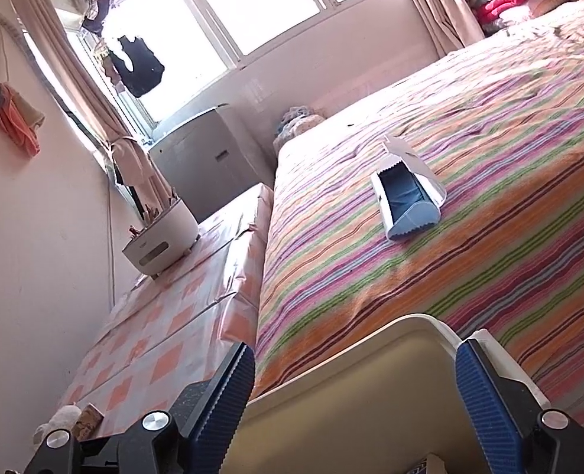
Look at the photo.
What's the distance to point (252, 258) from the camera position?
roughly 62.2 centimeters

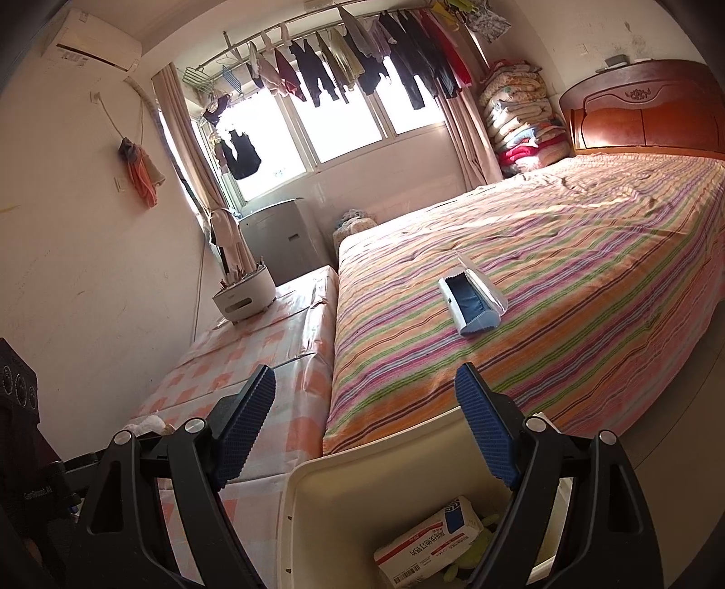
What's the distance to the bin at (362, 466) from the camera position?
roughly 22.3 centimeters

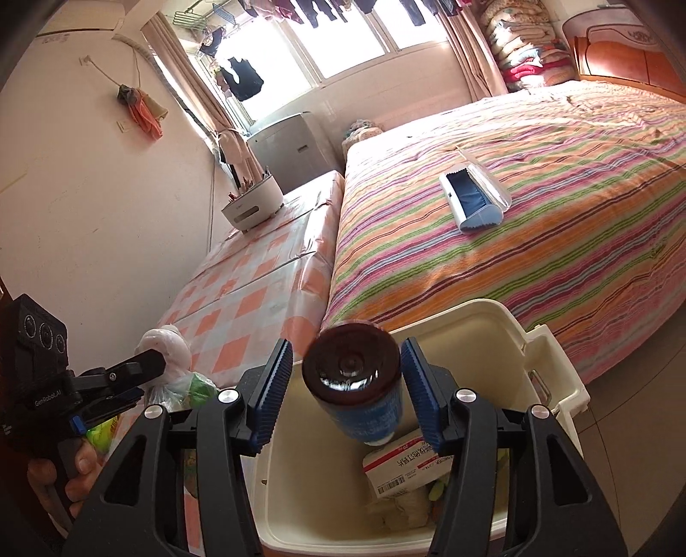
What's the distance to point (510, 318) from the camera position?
roughly 16.1 centimeters

